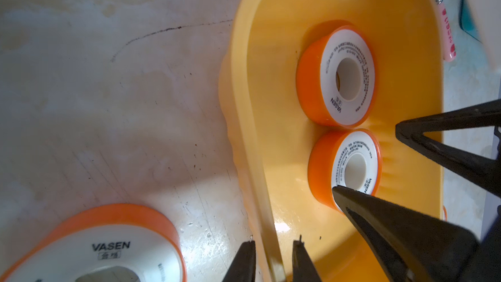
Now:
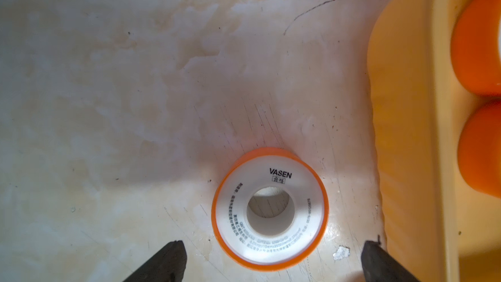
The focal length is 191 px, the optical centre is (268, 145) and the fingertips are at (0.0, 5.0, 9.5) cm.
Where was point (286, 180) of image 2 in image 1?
[123, 252]
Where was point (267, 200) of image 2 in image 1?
[112, 272]
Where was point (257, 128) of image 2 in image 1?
[82, 183]
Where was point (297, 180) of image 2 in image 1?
[140, 248]
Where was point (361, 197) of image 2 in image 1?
[235, 231]
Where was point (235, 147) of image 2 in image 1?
[42, 216]
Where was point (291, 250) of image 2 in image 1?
out of view
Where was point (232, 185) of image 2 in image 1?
out of view
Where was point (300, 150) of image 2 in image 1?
[154, 199]
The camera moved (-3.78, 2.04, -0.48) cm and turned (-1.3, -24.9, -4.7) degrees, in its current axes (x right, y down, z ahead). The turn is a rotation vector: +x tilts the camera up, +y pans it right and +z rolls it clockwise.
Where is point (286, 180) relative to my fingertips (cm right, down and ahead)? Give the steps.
Match in image 1: (123, 252)
Lens distortion: small
With the camera's turn undone = (123, 252) rotated by (1.3, 24.9, 4.7) degrees = (221, 220)
Parallax in x = 221 − 286 = -65 px
Pixels from centre = 221 − 268 = -47 px
Depth = (focal length × move right − pixels from centre × move ahead) ÷ parallax = (191 × (-3.78) − (-47) × (-0.48)) ÷ (-65) = (-721.98 − 22.56) ÷ (-65) = -744.54 ÷ (-65) = 11.5 cm
Right of the camera = (x − centre x) × depth ÷ focal length = (286 − 268) × 11.5 ÷ 191 = 1.1 cm
Down from the camera = (y − centre y) × depth ÷ focal length = (180 − 145) × 11.5 ÷ 191 = 2.1 cm
From the fingertips = (right, down, depth) − fingertips = (1.1, 2.1, 11.5) − (0.0, 5.0, 9.5) = (1.1, -2.9, 2.0) cm
Would the fingertips close on that exact spot? no
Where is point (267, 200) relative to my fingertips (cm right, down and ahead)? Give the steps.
Match in image 1: (112, 272)
Lens distortion: small
With the camera's turn undone = (112, 272) rotated by (1.3, 24.9, 4.7) degrees = (213, 233)
Parallax in x = 213 − 267 = -54 px
Pixels from centre = 213 − 268 = -55 px
Depth = (focal length × move right − pixels from centre × move ahead) ÷ parallax = (191 × (-3.78) − (-55) × (-0.48)) ÷ (-54) = (-721.98 − 26.4) ÷ (-54) = -748.38 ÷ (-54) = 13.9 cm
Right of the camera ≈ -0.1 cm
Down from the camera ≈ 3.7 cm
From the fingertips = (right, down, depth) − fingertips = (-0.1, 3.7, 13.9) − (0.0, 5.0, 9.5) = (-0.1, -1.3, 4.4) cm
Would the fingertips close on that exact spot? no
